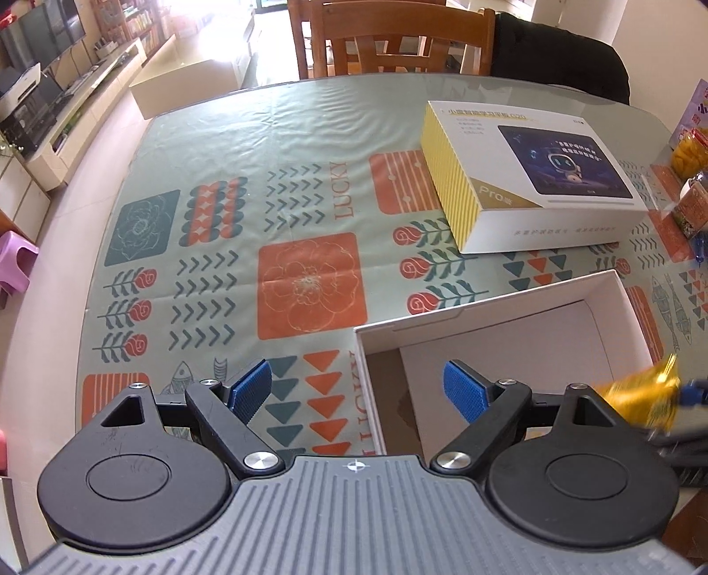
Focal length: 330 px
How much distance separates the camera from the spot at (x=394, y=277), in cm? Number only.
31.1
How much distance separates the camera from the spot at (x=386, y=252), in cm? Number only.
32.5
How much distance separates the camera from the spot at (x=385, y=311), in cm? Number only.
29.6
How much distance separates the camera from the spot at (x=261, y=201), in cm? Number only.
35.7
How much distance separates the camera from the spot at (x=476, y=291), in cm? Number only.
30.5
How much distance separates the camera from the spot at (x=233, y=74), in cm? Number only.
153.5
